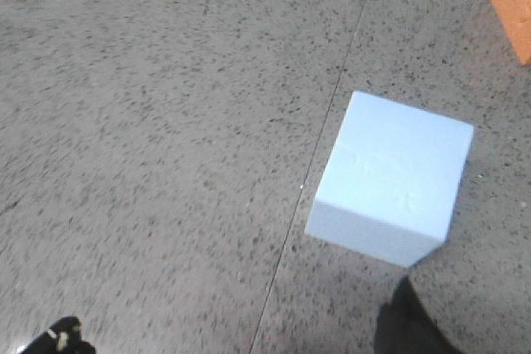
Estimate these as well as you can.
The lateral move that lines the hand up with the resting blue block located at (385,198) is 2.8 inches right.
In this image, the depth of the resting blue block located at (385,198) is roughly 8.5 inches.
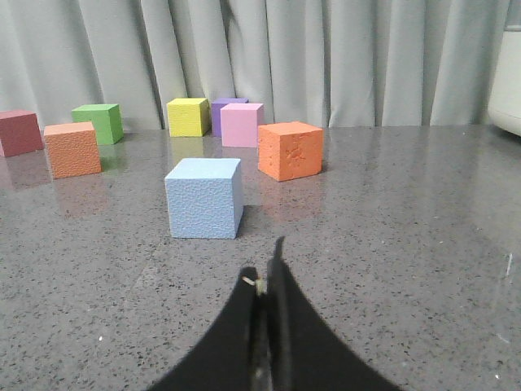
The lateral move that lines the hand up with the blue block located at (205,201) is 2.0 inches left.
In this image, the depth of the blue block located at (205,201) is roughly 13.9 inches.
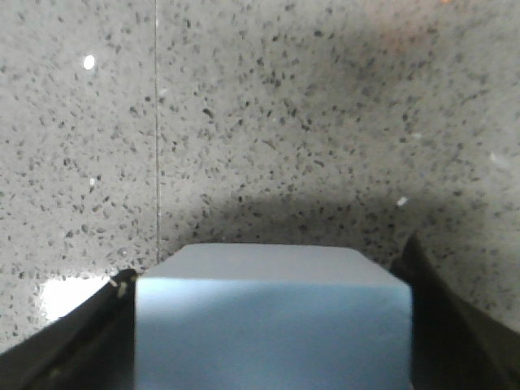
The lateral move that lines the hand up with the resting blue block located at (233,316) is 0.3 inches left.
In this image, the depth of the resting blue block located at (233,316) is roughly 3.4 inches.
